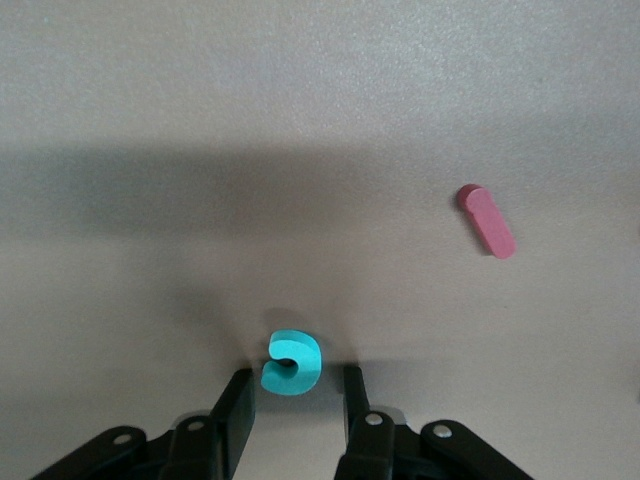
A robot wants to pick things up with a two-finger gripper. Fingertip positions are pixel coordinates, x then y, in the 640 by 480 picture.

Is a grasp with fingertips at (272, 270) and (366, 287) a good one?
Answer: No

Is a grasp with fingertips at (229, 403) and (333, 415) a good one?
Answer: No

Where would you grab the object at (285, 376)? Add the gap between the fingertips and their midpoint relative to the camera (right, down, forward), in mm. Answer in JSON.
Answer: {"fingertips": [[237, 350], [347, 368]], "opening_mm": 43, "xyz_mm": [-12, 45, 150]}

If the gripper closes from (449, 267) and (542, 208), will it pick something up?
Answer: Yes

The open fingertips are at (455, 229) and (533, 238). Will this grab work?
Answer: No

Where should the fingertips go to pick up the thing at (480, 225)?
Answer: [[446, 246], [524, 194]]

